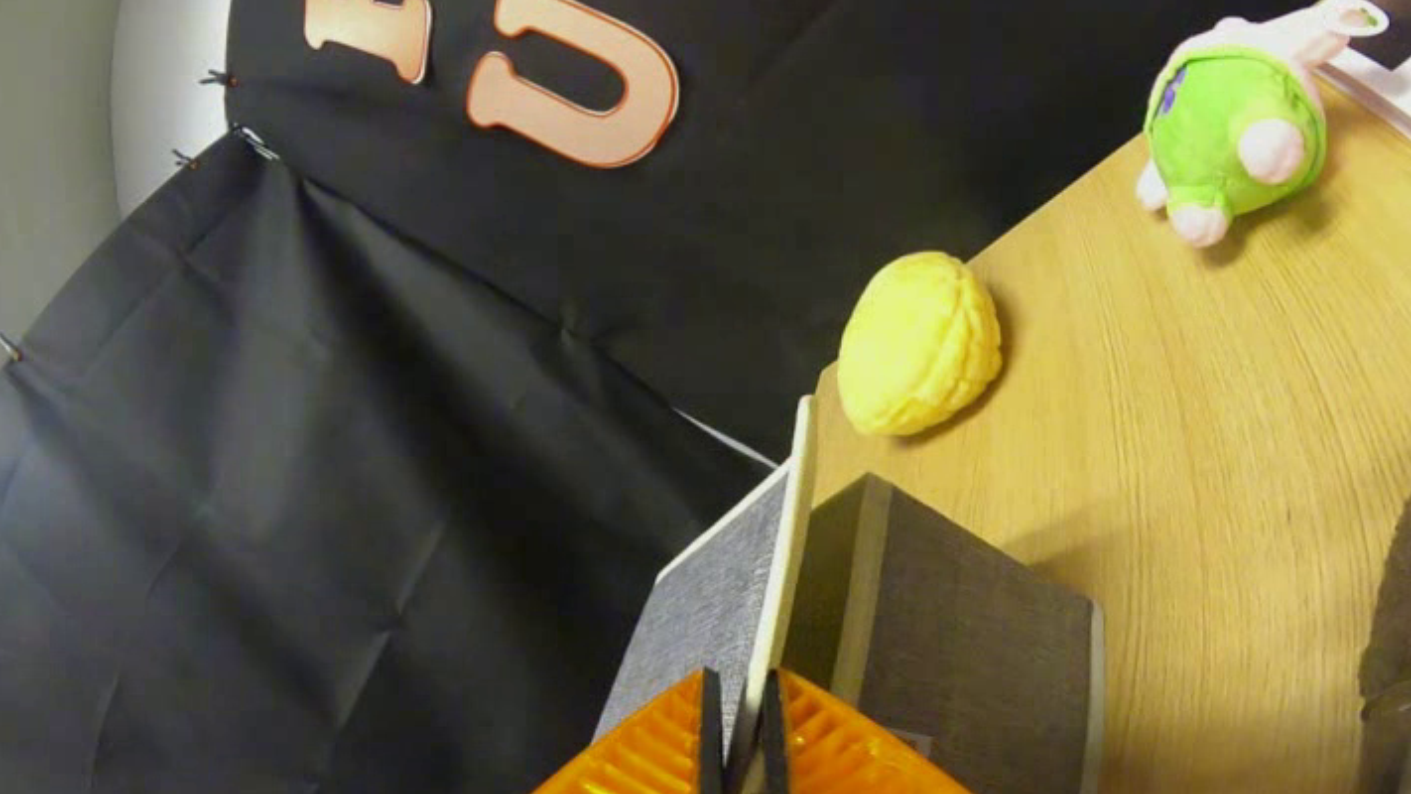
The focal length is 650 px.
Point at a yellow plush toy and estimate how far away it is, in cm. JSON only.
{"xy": [923, 324], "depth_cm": 47.2}
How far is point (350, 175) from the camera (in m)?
0.994
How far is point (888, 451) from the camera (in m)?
0.583
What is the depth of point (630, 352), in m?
1.114
